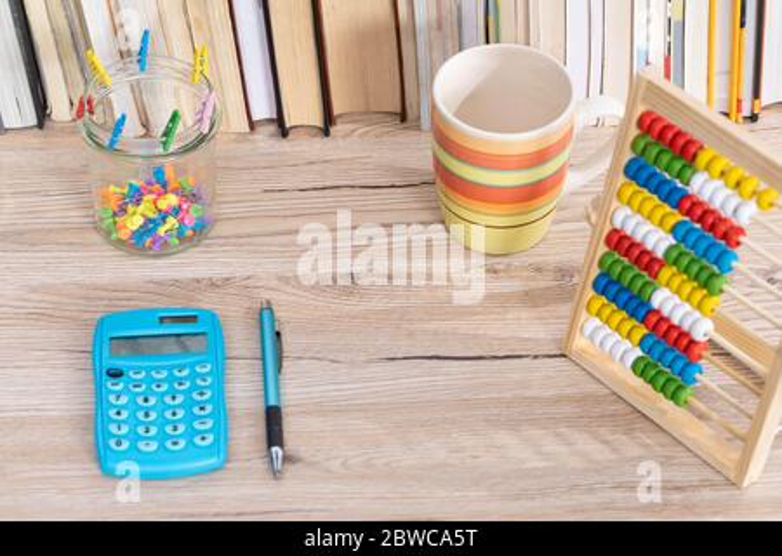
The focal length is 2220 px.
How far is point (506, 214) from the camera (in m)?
1.45
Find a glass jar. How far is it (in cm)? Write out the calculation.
Location: (145, 164)
Opposite edges: (150, 56), (159, 254)
Apparent size = √((159 − 150)² + (254 − 56)²) = 198 px
Real size ≈ 13.3 cm
Depth = focal length × real size / apparent size = 2220 × 13.3 / 198 = 149.1 cm
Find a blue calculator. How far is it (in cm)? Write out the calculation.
Location: (160, 393)
Opposite edges: (159, 310), (162, 478)
Apparent size = √((162 − 159)² + (478 − 310)²) = 168 px
Real size ≈ 10.6 cm
Depth = focal length × real size / apparent size = 2220 × 10.6 / 168 = 140.1 cm
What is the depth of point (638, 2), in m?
1.50
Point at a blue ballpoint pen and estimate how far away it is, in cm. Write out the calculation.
Location: (271, 386)
Opposite edges: (266, 301), (277, 476)
Apparent size = √((277 − 266)² + (476 − 301)²) = 175 px
Real size ≈ 11.2 cm
Depth = focal length × real size / apparent size = 2220 × 11.2 / 175 = 142.1 cm
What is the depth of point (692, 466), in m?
1.38
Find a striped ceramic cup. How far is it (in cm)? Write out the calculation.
Location: (508, 143)
Opposite edges: (496, 252), (518, 46)
Apparent size = √((518 − 496)² + (252 − 46)²) = 207 px
Real size ≈ 13.6 cm
Depth = focal length × real size / apparent size = 2220 × 13.6 / 207 = 145.9 cm
